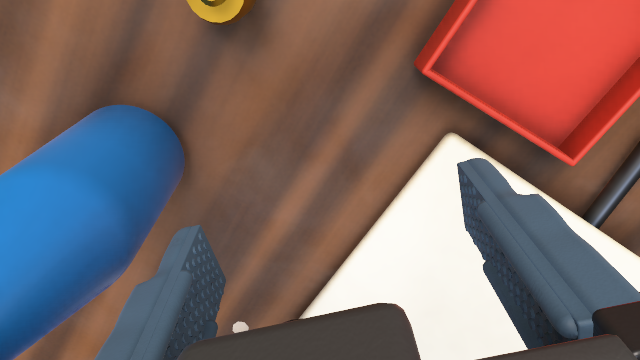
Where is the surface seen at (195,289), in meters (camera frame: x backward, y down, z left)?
(-0.137, 0.036, 0.041)

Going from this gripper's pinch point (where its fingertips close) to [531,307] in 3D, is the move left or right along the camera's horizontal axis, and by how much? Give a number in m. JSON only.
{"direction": "right", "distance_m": 0.048}

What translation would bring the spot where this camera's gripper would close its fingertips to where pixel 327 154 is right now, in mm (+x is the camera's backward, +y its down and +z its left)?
(-54, -30, 1)

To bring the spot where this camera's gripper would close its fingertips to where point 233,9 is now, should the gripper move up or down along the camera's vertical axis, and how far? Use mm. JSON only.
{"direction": "up", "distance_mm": 80}

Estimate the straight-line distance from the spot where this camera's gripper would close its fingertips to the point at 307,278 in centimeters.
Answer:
10.1

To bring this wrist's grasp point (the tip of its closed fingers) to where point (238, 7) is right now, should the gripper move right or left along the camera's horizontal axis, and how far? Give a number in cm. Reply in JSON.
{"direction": "left", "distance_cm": 3.5}

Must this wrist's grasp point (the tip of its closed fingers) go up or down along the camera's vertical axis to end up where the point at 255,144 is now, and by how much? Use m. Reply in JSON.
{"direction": "up", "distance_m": 0.035}

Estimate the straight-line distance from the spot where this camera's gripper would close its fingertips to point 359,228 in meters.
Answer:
0.078

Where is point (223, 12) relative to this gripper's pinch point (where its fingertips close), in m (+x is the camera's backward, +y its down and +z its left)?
(0.002, -0.079, 0.041)

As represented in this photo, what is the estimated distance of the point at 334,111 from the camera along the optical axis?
0.660 feet

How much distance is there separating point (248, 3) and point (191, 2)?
2.1 cm

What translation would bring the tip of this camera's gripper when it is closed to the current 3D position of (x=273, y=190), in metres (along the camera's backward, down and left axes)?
(-0.063, -0.011, 0.030)

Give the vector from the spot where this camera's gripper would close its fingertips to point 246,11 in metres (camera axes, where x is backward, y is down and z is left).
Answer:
(-0.005, -0.082, 0.034)

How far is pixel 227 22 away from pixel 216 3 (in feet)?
0.039

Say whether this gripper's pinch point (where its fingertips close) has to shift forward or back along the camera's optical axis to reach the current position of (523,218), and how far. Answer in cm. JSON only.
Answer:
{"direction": "back", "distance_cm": 4.8}

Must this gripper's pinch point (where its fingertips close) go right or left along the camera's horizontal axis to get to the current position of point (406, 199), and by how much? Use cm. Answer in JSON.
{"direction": "right", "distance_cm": 3.9}

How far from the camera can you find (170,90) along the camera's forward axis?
19.5 centimetres

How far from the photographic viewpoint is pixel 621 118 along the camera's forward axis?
0.206m

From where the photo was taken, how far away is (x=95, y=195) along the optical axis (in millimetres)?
135
